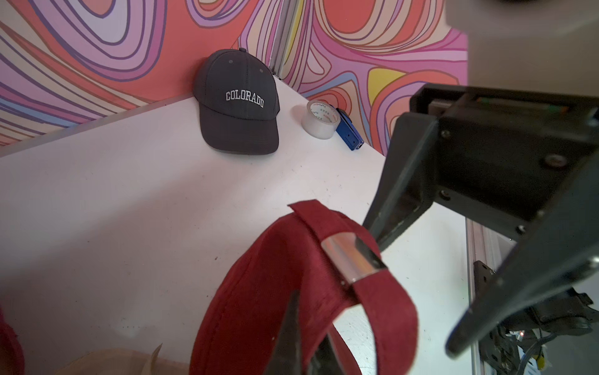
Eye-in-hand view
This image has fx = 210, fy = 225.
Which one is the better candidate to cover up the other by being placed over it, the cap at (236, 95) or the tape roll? The cap
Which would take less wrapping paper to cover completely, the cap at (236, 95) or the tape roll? The tape roll
